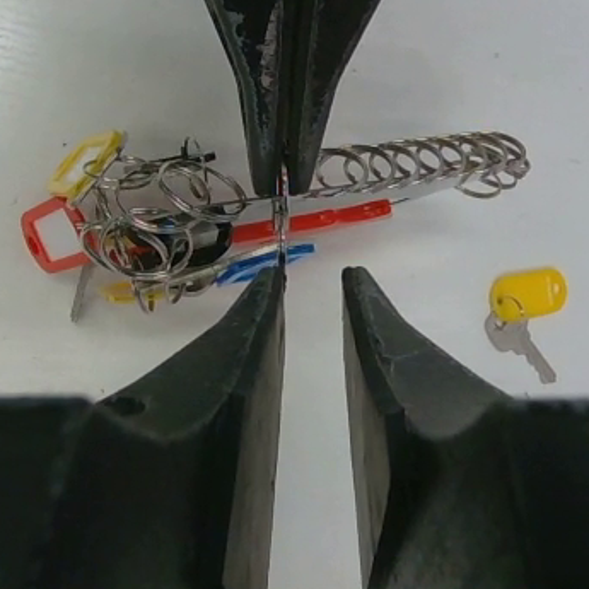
Q1. I'm about to grab the yellow-tagged key located at (530, 294). How wide is it (inches)?
A1. Approximately 0.9 inches

